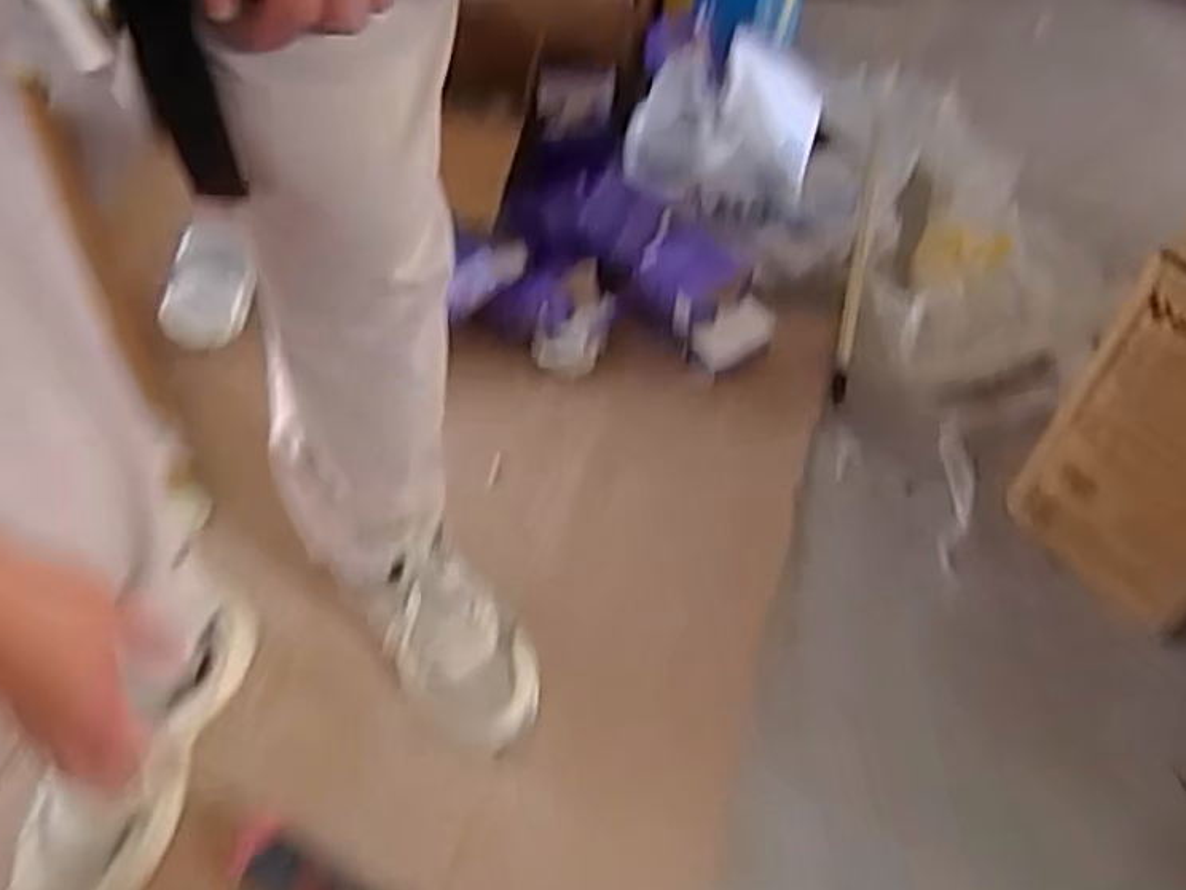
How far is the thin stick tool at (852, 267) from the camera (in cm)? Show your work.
Edge pixels: (875, 160), (834, 406)
True span across the line of sight: about 30.3 cm
Apparent span = sqrt((875 - 834)^2 + (406 - 160)^2) = 249 px
Focal length: about 1000 px
Distance = focal length * true span / apparent span = 1000 * 30.3 / 249 = 121.7 cm
